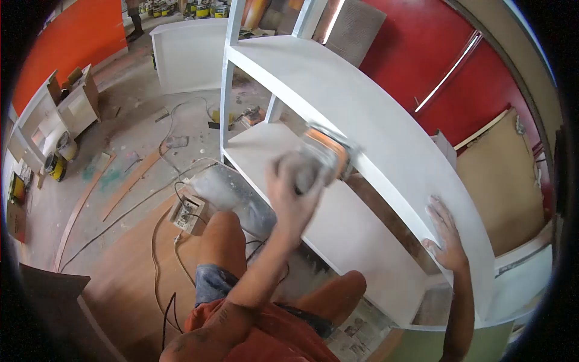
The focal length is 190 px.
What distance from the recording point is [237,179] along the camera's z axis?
2.890ft

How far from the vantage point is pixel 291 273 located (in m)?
0.753

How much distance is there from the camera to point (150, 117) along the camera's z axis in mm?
998

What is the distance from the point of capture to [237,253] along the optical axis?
0.544 metres

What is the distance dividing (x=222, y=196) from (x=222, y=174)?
0.381 feet

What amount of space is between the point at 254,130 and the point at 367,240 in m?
0.789

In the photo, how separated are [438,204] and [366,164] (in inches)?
7.99

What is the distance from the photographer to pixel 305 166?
27.8 cm

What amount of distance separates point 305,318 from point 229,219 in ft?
1.376

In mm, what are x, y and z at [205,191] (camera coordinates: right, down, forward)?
(-392, 86, 827)

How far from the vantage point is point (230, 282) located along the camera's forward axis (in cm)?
45.0

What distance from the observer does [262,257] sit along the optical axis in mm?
330

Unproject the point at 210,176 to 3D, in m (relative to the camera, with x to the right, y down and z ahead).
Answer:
(-0.379, 0.018, 0.864)

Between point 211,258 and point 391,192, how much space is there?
51.8 cm

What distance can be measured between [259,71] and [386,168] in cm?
33.9

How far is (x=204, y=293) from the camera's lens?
1.319 ft

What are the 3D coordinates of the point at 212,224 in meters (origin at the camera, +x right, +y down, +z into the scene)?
(-0.250, 0.173, 0.574)

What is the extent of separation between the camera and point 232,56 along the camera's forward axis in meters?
0.396

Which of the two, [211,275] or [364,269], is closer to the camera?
[211,275]
